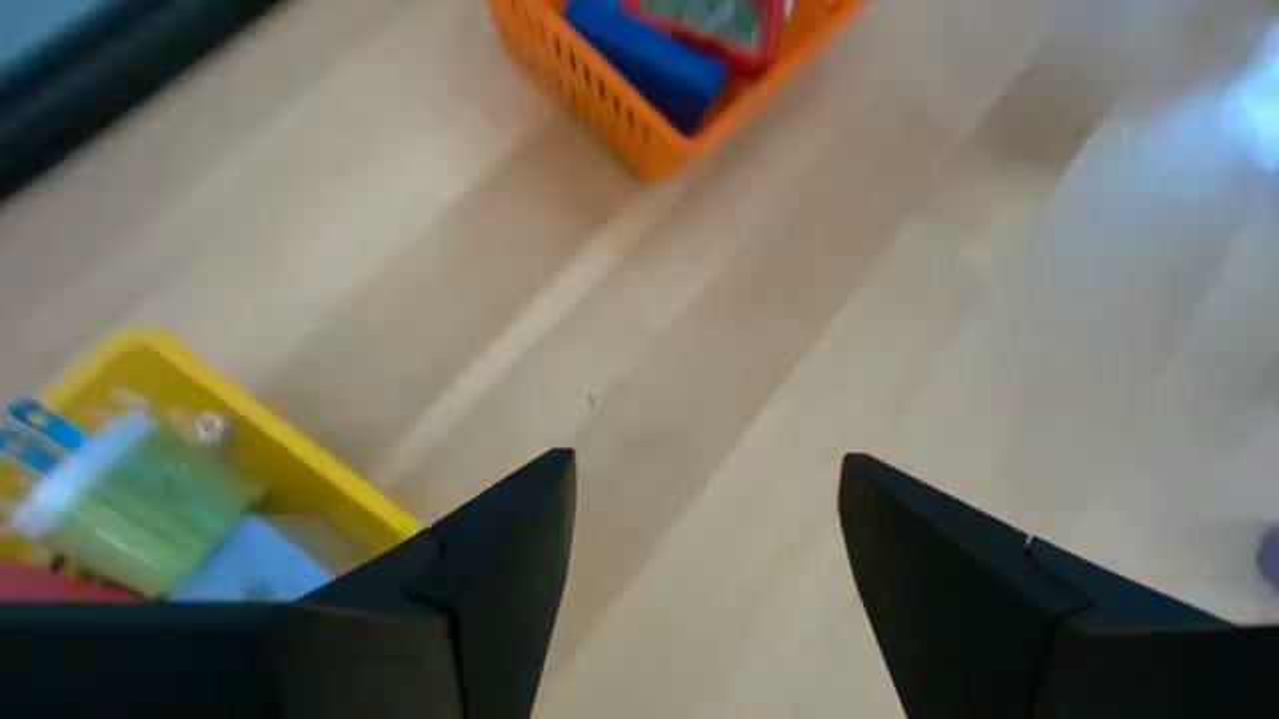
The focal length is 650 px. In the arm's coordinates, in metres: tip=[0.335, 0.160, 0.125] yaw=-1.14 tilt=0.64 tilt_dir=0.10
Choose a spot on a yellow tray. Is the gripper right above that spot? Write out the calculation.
Yellow tray: at (140, 368)
Spot straight below the gripper: (591, 507)
Gap right in the image ≈ -0.124 m
Gap up in the image ≈ 0.032 m
Image right, in the arm's axes = (cos(yaw), sin(yaw)) = (cos(-1.14), sin(-1.14)) = (0.418, -0.909)
Image up, in the arm's axes = (-sin(yaw), cos(yaw)) = (0.909, 0.418)
Move = gap right * image right + gap up * image up = -0.124 * (0.418, -0.909) + 0.032 * (0.909, 0.418) = (-0.023, 0.126) m
Target = tip + move = (0.335, 0.160) + (-0.023, 0.126) = (0.312, 0.286) m
Length of the move = sqrt((-0.023)^2 + 0.126^2) = 0.128 m
Lined up (within 0.02 m)? 0.128 >= 0.02, so no
